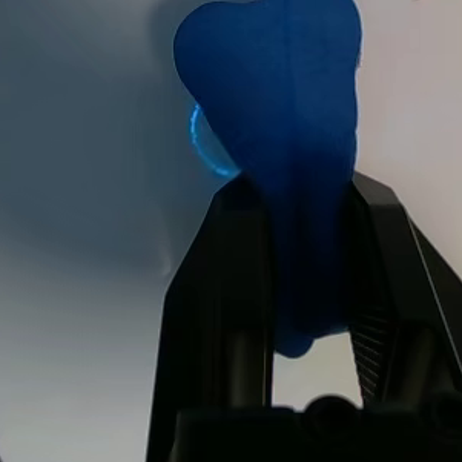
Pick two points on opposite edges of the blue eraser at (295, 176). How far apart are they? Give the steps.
True size ≈ 7.2 cm
Edges: (259, 1), (329, 333)
Size in the image = √((329 − 259)² + (333 − 1)²) = 339 px
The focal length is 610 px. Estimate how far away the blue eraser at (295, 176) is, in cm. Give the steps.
Distance from the camera = focal length × true size / size in the image = 610 × 7.2 / 339 = 13.0 cm
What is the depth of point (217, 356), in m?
0.081
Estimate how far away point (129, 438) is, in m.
0.178
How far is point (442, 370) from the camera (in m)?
0.085
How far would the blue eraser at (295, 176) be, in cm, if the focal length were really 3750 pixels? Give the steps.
Distance from the camera = focal length × true size / size in the image = 3750 × 7.2 / 339 = 79.6 cm
